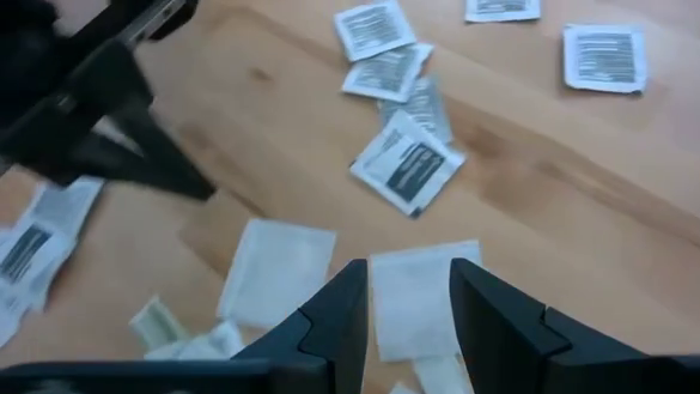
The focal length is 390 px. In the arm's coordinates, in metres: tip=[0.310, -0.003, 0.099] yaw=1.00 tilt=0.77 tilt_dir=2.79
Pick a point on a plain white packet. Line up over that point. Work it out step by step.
Plain white packet: at (413, 301)
Spot straight below the gripper: (441, 325)
Gap right in the picture ~ -0.016 m
Gap up in the picture ~ 0.014 m
Picture right, in the arm's axes = (cos(yaw), sin(yaw)) = (cos(1.00), sin(1.00)) = (0.540, 0.841)
Picture up, in the arm's axes = (-sin(yaw), cos(yaw)) = (-0.841, 0.540)
Move = gap right * picture right + gap up * picture up = -0.016 * (0.540, 0.841) + 0.014 * (-0.841, 0.540) = (-0.020, -0.006) m
Goal = tip + move = (0.310, -0.003) + (-0.020, -0.006) = (0.290, -0.009) m
Length of the move = sqrt((-0.020)**2 + (-0.006)**2) = 0.021 m
Already lined up (within 0.02 m)? 0.021 >= 0.02, so no
